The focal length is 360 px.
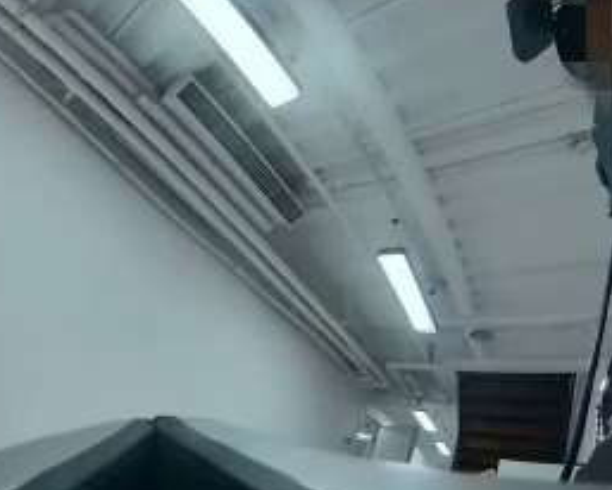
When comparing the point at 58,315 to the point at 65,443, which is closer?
the point at 65,443

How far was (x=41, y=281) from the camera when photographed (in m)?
1.342

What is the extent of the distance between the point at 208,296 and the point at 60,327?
1.204 meters

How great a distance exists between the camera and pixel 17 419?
118.4cm

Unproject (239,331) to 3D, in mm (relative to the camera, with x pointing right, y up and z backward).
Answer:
(-511, -711, -2879)

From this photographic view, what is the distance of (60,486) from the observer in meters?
0.055

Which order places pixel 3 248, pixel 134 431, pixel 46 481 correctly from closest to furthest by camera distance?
pixel 46 481 → pixel 134 431 → pixel 3 248

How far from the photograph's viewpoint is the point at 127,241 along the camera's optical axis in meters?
1.855

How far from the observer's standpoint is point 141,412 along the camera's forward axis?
6.423 feet

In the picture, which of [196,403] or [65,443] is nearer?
[65,443]

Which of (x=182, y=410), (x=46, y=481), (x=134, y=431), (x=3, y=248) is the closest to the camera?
(x=46, y=481)

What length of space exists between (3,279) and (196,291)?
54.50 inches

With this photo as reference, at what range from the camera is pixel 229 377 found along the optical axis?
9.029ft

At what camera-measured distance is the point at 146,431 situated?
0.088 metres

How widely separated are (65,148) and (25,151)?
23.3cm

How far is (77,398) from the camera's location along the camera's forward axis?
4.962 feet

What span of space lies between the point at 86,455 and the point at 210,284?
2.587 metres

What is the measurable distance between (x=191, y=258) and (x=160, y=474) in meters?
2.407

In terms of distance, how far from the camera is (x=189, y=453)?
0.273ft

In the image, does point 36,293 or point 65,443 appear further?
point 36,293

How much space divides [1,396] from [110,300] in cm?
77.0

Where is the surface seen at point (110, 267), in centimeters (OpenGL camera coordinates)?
(-103.5, -13.2, -174.1)

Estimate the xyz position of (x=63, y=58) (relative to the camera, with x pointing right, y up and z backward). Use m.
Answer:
(-1.105, 0.946, -1.341)
